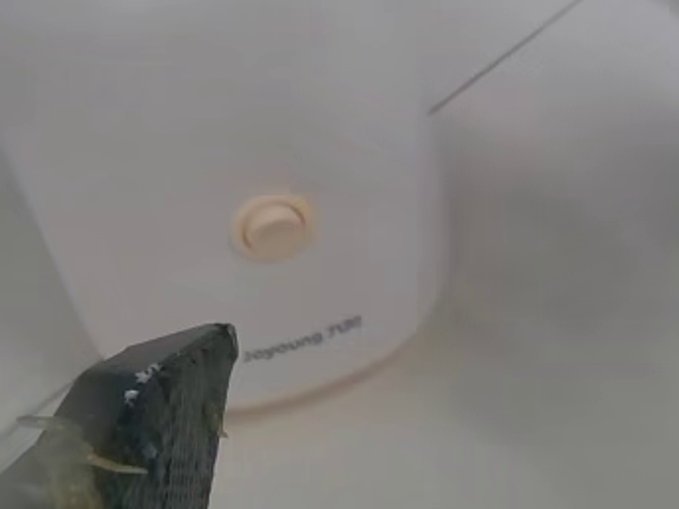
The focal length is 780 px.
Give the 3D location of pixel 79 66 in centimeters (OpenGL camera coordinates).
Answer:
(-6.0, 4.4, -18.8)

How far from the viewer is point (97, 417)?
0.069m

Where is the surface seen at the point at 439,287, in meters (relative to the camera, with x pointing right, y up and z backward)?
(0.037, -0.012, -0.282)

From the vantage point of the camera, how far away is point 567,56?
1.288 ft

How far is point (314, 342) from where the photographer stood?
0.827 ft

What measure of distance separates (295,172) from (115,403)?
0.143 m

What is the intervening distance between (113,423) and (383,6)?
0.542ft

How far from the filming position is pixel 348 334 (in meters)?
0.256

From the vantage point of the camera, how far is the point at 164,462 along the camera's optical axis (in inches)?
2.99

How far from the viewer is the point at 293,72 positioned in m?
0.195

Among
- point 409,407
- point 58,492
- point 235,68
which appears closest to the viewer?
point 58,492

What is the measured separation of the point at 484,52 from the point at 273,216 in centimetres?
22.7

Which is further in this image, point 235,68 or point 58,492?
point 235,68

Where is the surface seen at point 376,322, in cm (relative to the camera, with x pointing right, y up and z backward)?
(1.3, -2.3, -26.0)

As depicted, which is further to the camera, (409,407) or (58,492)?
(409,407)

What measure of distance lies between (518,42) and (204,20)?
26.1 centimetres

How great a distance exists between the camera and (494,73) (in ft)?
1.271

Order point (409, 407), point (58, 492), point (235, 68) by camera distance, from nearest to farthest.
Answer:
point (58, 492) → point (235, 68) → point (409, 407)

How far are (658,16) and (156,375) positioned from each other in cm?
40.6

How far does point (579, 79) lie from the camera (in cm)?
37.7

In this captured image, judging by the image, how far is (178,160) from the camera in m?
0.201

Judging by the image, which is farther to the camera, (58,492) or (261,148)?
(261,148)

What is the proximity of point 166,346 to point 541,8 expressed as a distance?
38.4 cm
